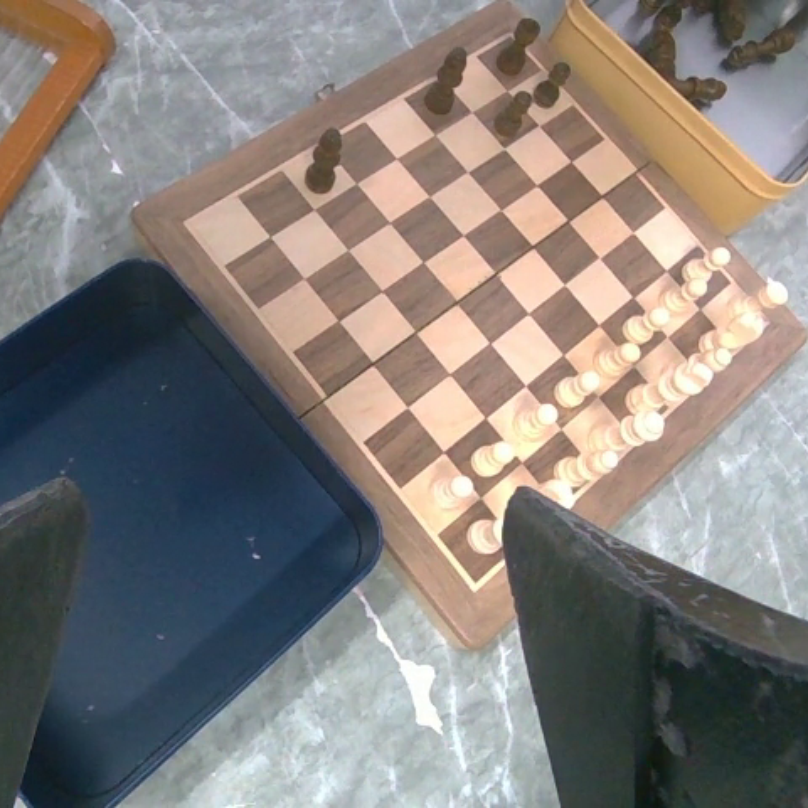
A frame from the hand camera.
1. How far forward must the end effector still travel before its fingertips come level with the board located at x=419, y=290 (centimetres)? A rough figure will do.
22 cm
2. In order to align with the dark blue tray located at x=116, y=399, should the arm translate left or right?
Left
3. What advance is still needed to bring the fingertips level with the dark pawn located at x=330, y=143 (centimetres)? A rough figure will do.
26 cm
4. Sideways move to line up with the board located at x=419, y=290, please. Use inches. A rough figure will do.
2 in right
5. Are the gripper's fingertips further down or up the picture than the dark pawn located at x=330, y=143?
Down
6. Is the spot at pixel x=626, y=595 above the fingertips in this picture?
No
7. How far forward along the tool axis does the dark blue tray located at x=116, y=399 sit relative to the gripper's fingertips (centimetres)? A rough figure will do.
16 cm
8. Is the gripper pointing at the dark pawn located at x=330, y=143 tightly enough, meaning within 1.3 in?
No
